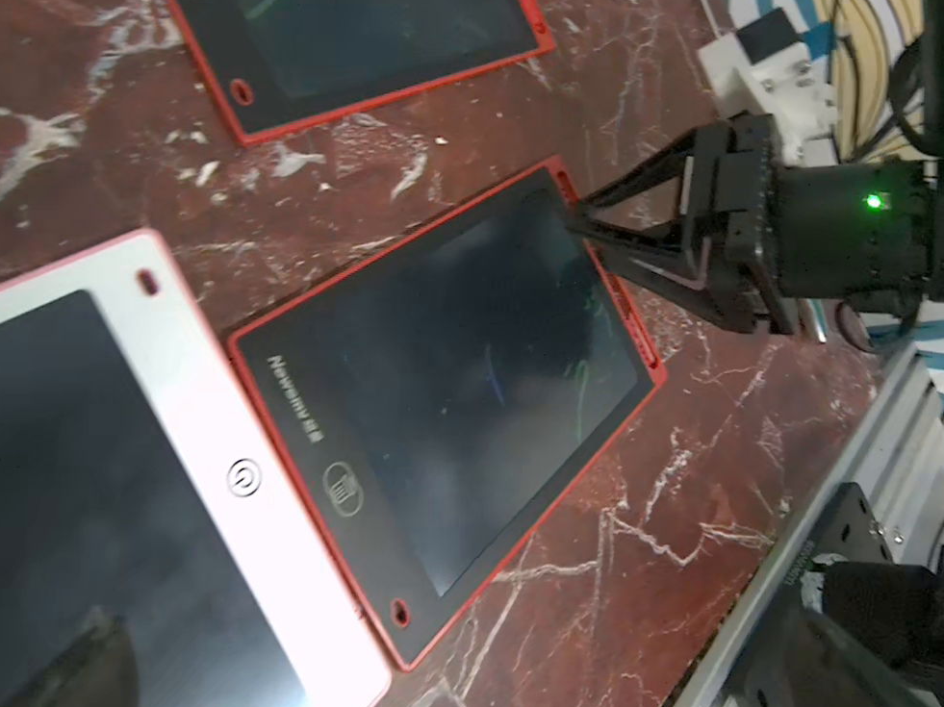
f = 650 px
[request] How much more forward travel do the fingers need to be level with the red-framed writing tablet? Give it in centimetres.
[reply] 18.7
[request] State the lateral offset of the red-framed writing tablet with respect to the gripper tips. Give it in centimetres.
[reply] right 0.4
